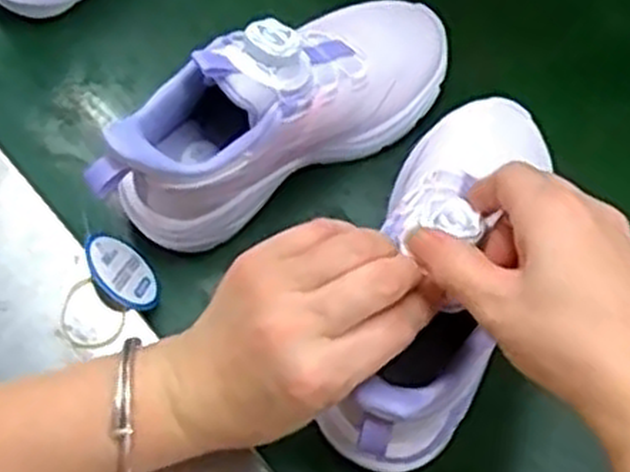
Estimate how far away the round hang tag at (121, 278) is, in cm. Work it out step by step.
Endpoints: (94, 235), (146, 312)
True size ≈ 5.1 cm
Apparent size = √((146 − 94)² + (312 − 235)²) = 93 px
Focal length ≈ 880 px
Distance from the camera = focal length × true size / apparent size = 880 × 5.1 / 93 = 48.3 cm
